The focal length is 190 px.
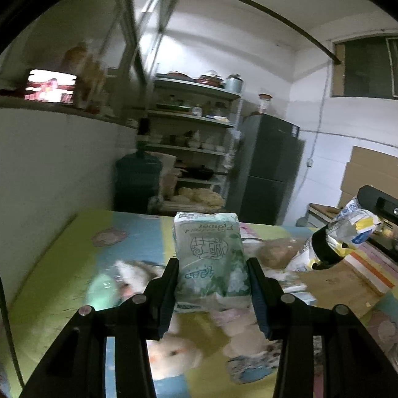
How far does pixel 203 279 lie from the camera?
98 millimetres

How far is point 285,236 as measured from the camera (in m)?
0.505

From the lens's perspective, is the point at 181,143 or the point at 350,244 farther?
the point at 181,143

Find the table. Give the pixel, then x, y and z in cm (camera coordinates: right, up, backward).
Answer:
(60, 275), at (-22.7, -11.6, -22.2)

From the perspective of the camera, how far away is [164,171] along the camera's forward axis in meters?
1.399

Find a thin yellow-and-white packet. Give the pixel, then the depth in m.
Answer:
[345,233], 0.106 m

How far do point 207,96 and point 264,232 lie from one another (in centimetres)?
213.1

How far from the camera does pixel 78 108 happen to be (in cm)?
36.8

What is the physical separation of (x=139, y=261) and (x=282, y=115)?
2.839 m

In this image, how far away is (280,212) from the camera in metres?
2.350

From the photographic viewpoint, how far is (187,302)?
0.090 meters

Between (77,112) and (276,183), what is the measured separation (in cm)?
216.5

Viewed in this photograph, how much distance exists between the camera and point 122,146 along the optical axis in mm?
1053

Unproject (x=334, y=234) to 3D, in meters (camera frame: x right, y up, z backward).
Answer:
(0.105, -0.026, -0.117)

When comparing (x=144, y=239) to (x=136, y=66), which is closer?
(x=144, y=239)

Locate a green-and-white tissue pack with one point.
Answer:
(210, 254)

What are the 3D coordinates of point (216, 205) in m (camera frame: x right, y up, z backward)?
(0.129, -0.051, -1.379)

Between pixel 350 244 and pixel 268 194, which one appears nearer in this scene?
pixel 350 244

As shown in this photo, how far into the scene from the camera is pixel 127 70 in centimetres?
95.6

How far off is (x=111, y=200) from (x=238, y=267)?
37.09 inches
